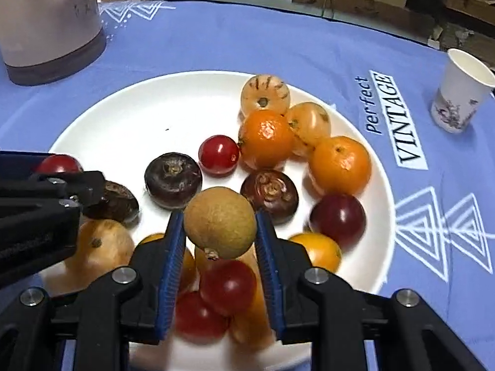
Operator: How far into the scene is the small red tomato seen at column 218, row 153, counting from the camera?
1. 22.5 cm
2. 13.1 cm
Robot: 1.
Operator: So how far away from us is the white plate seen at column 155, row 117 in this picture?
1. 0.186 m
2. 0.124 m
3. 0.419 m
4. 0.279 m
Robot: 4.
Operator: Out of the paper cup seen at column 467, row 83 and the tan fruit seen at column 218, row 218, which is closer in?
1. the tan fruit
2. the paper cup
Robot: 1.
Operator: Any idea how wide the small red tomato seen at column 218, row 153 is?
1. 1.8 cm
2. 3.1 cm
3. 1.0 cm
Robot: 2.
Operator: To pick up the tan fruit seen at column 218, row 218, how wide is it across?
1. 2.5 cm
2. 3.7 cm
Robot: 1.
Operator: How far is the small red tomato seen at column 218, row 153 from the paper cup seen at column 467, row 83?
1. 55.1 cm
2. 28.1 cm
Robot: 2.
